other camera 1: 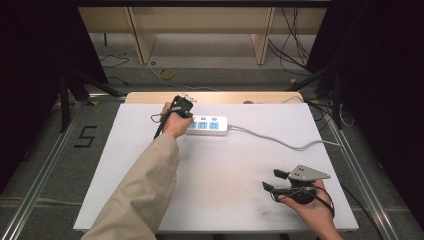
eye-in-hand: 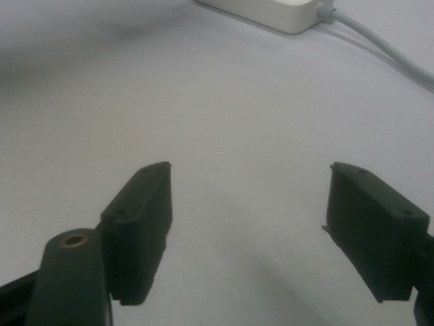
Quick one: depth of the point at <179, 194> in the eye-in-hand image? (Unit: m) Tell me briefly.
Close to 0.183 m.
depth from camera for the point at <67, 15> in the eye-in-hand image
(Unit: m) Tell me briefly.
Approximately 0.367 m.
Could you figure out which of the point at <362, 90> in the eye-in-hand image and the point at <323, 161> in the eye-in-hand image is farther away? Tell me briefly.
Probably the point at <362, 90> in the eye-in-hand image.
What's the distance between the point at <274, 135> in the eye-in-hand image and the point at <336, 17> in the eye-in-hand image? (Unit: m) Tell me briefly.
Around 0.176 m.
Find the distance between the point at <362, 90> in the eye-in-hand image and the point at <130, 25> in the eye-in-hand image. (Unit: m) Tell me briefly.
roughly 0.258 m
